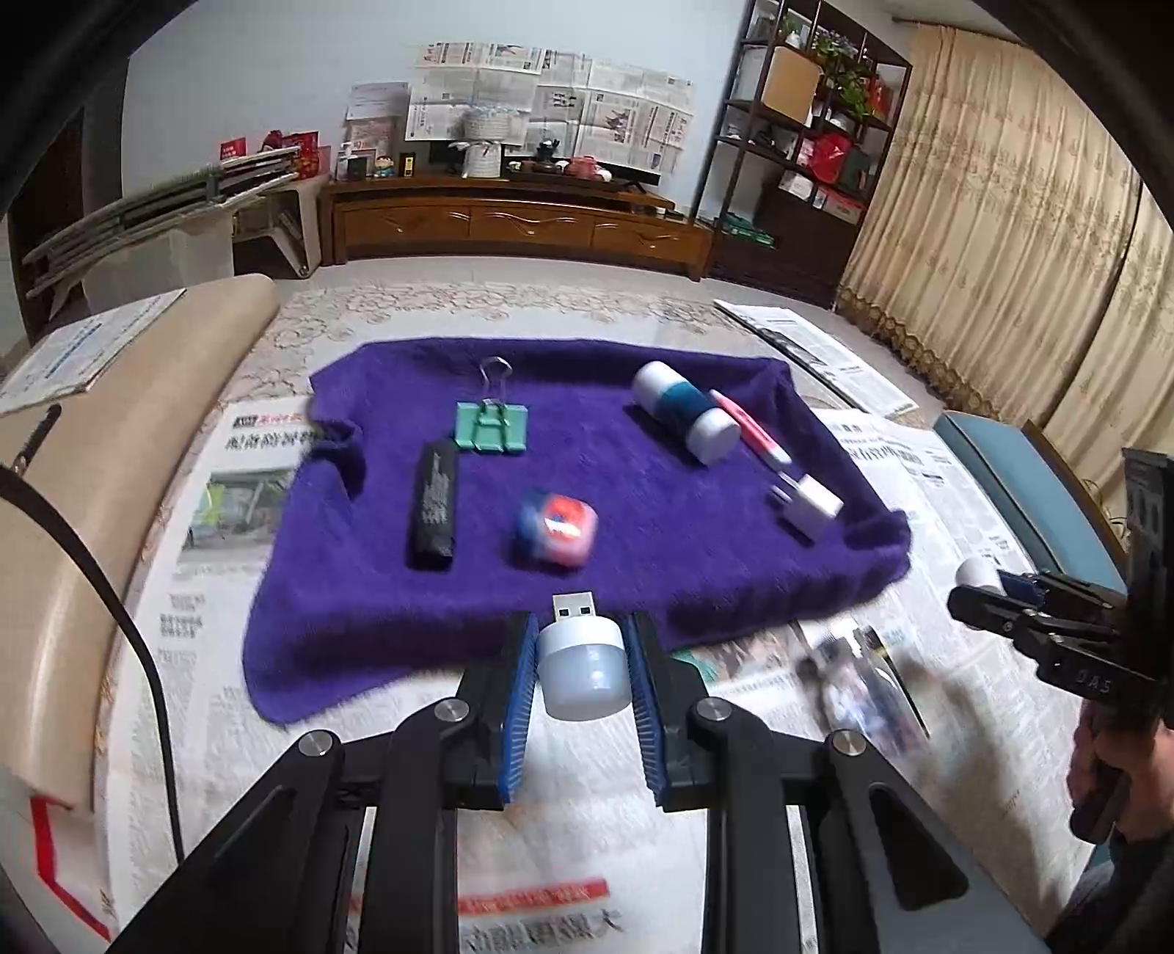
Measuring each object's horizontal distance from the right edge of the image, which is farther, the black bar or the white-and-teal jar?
the black bar
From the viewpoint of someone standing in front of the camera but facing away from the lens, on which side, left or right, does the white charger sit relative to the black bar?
right
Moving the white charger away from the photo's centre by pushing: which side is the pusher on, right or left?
left
